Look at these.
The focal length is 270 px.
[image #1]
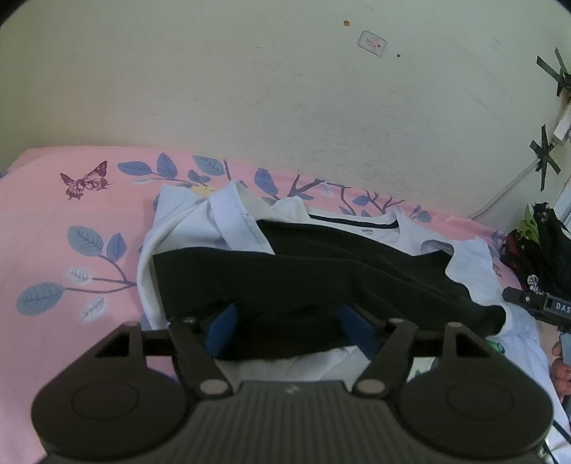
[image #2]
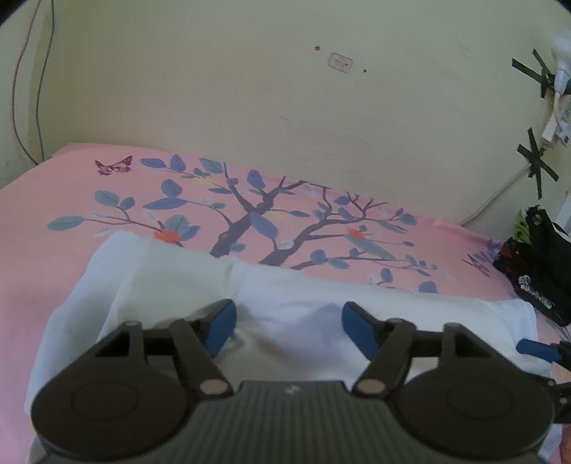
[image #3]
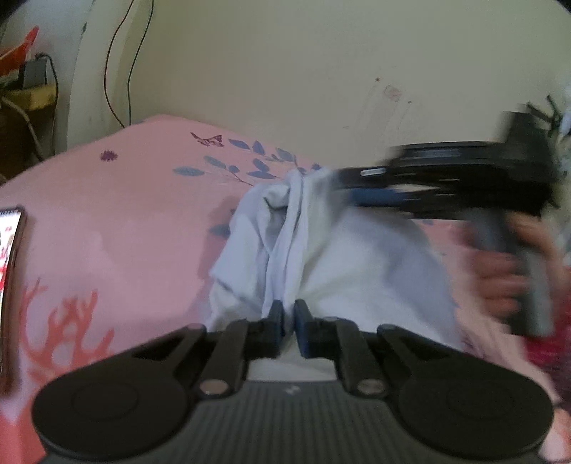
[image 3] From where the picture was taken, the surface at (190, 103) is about 0.464 m away.
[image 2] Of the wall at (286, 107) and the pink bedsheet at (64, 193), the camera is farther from the wall.
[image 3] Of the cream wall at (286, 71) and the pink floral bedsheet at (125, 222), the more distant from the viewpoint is the cream wall.
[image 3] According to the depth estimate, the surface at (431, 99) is 0.429 m from the camera.
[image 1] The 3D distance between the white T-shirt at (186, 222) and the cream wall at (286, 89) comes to 0.194 m.
